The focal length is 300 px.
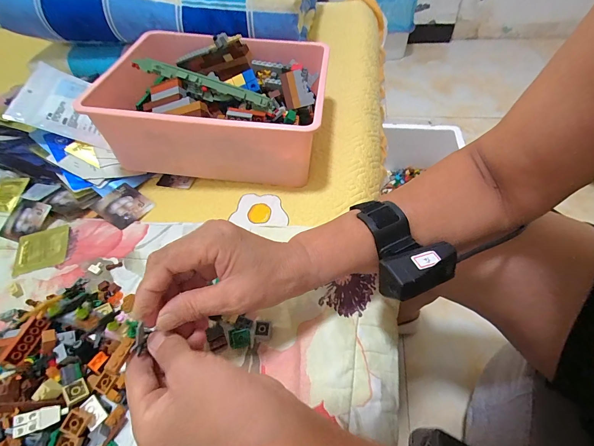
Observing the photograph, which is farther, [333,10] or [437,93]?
[437,93]

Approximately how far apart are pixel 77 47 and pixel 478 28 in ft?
6.257

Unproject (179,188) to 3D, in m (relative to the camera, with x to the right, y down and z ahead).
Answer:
(-0.176, -0.052, 0.454)

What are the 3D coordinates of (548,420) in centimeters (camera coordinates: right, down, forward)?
(32.6, 25.6, 39.1)

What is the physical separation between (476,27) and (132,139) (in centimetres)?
196.3

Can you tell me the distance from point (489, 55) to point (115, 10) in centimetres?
180.7

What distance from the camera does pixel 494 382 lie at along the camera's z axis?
0.547 m

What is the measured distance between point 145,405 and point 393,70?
5.590 ft

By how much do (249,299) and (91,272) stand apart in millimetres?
258

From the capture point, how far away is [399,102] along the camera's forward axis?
1397mm

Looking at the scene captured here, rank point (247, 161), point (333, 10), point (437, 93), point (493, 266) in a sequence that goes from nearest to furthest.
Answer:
point (493, 266) → point (247, 161) → point (333, 10) → point (437, 93)

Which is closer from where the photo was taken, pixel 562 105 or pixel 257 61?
pixel 562 105

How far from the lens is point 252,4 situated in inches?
18.93

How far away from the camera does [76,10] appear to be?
1.718ft

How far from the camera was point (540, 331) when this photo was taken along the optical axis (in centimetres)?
37.5

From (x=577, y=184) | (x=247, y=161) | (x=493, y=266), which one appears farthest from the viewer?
(x=247, y=161)

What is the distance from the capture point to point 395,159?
0.992 metres

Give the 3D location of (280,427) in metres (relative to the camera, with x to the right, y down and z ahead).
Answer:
(-0.010, 0.116, 0.171)

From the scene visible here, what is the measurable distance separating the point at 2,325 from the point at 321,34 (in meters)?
0.781

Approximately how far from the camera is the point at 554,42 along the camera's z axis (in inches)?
61.47

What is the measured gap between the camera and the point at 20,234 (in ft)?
1.376

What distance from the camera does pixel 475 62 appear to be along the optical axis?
159.8 cm

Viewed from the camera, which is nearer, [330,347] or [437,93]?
[330,347]
